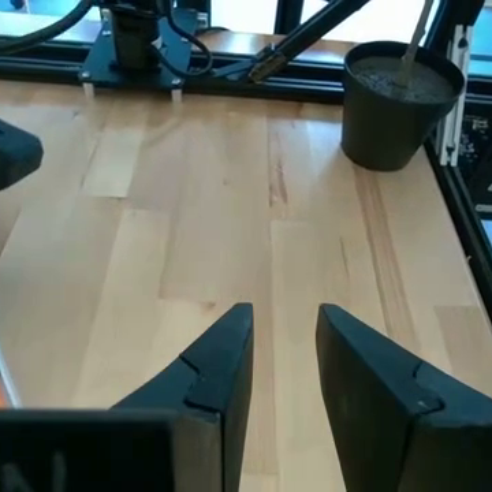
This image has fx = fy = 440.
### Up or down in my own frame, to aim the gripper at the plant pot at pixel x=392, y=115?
up

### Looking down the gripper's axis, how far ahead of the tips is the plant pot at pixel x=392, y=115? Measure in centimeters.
34.2 centimeters

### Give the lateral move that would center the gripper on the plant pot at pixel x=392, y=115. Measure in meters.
right: 0.128 meters

